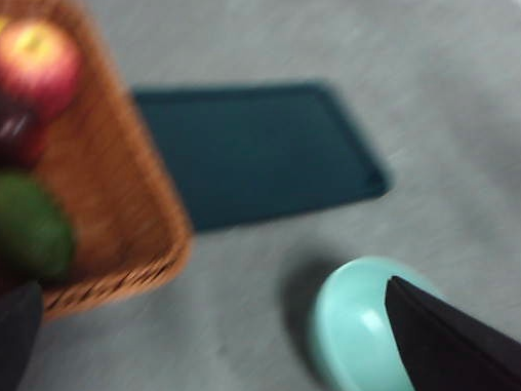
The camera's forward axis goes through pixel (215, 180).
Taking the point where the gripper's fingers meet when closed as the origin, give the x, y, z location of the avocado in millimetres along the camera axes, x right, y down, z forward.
(-123, -7, 166)
